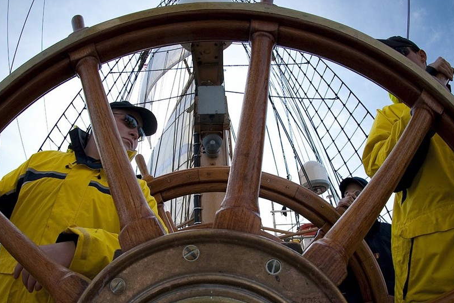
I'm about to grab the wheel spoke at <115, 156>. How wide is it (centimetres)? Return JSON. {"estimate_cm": 7}
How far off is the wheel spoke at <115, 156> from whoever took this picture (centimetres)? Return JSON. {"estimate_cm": 147}
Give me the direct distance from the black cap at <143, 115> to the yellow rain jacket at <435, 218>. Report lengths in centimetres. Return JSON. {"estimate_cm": 135}
